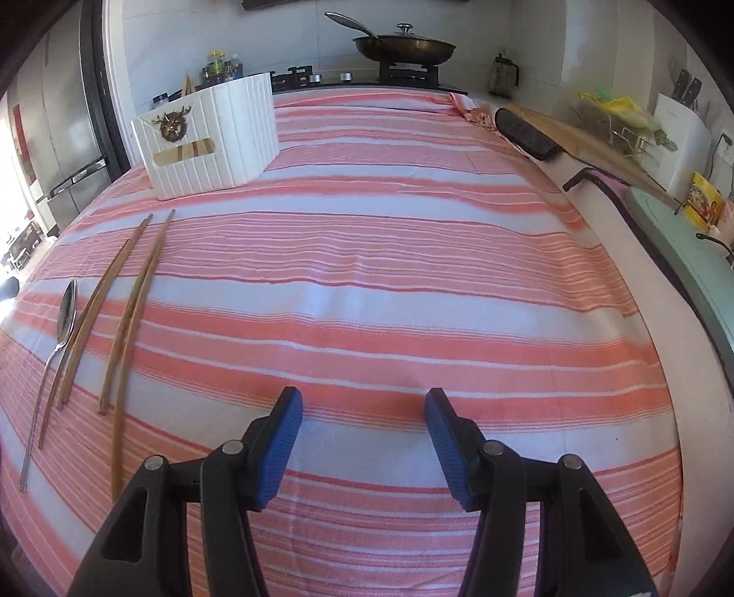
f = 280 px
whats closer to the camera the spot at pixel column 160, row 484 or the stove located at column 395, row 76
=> The spot at pixel column 160, row 484
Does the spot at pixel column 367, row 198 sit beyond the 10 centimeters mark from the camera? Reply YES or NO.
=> YES
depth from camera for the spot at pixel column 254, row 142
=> 25.6 centimeters
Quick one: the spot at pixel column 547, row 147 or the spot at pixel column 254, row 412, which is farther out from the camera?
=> The spot at pixel column 547, row 147
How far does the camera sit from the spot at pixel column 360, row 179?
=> 26.1 centimeters
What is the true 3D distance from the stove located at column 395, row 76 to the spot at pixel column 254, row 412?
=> 93.0 centimeters
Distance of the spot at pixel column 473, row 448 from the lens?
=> 7.5 centimeters
